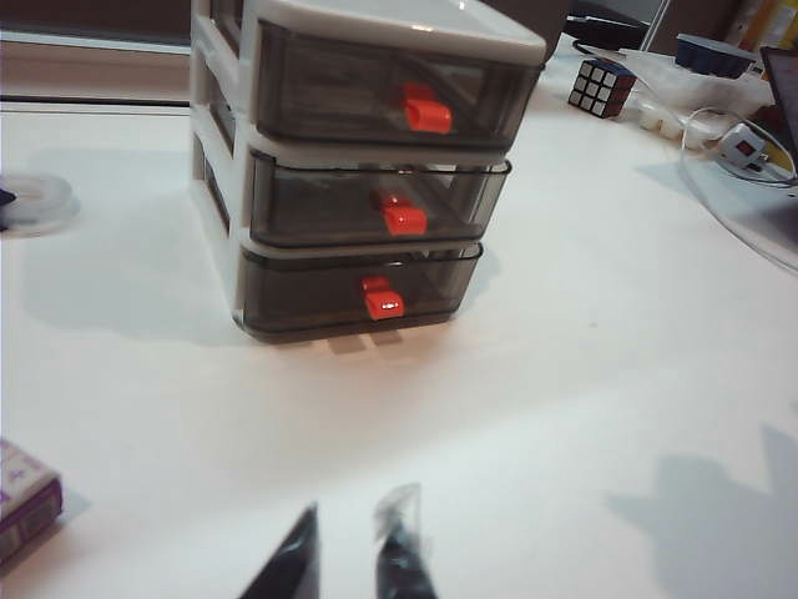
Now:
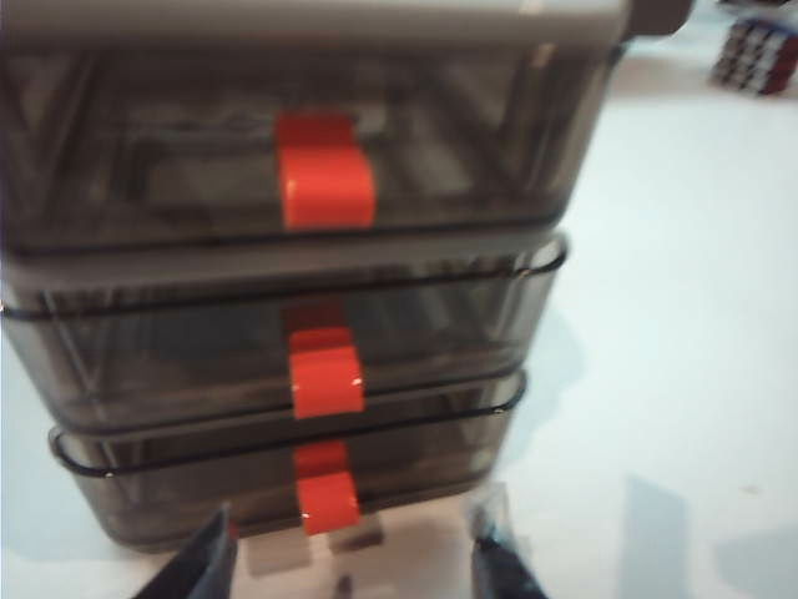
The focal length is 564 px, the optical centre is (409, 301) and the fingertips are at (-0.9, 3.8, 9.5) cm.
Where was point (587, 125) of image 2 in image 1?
[524, 104]
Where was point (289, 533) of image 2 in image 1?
[349, 337]
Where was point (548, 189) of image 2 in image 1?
[503, 133]
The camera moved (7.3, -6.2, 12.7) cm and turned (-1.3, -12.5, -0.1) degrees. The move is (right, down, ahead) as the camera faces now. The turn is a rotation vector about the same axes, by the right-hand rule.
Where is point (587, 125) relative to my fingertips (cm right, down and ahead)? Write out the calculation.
In image 1: (524, 104)
Lens distortion: small
Corrected for the turn = (524, 104) rotated by (1.3, 12.5, 0.1) degrees = (662, 75)
Parallax in x = 662 - 587 = 75 px
Pixels from centre = 662 - 409 = 253 px
Depth = (focal length * move right - pixels from centre * move ahead) / parallax = (564 * 7.3 - 253 * 12.7) / 75 = (4117.2 - 3213.1) / 75 = 904.1 / 75 = 12.1 cm
Right of the camera = (x - centre x) * depth / focal length = (587 - 409) * 12.1 / 564 = 3.8 cm
Down from the camera = (y - centre y) * depth / focal length = (125 - 301) * 12.1 / 564 = -3.8 cm
Offset = (right, down, depth) - fingertips = (3.8, -3.8, 12.1) - (-0.9, 3.8, 9.5) = (4.7, -7.6, 2.6) cm
Between the fingers? no
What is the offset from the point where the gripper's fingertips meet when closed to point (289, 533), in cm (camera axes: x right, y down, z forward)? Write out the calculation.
In image 1: (349, 337)
Lens distortion: small
Corrected for the turn = (349, 337) rotated by (1.3, 12.5, 0.1) degrees = (472, 324)
Parallax in y = 324 - 533 = -209 px
Pixels from centre = 324 - 301 = 23 px
Depth = (focal length * move down - pixels from centre * move ahead) / parallax = (564 * (-6.2) - 23 * 12.7) / (-209) = (-3496.8 - 292.1) / (-209) = -3788.9 / (-209) = 18.1 cm
Right of the camera = (x - centre x) * depth / focal length = (289 - 409) * 18.1 / 564 = -3.9 cm
Down from the camera = (y - centre y) * depth / focal length = (533 - 301) * 18.1 / 564 = 7.4 cm
Offset = (right, down, depth) - fingertips = (-3.9, 7.4, 18.1) - (-0.9, 3.8, 9.5) = (-3.0, 3.6, 8.6) cm
Between the fingers? no
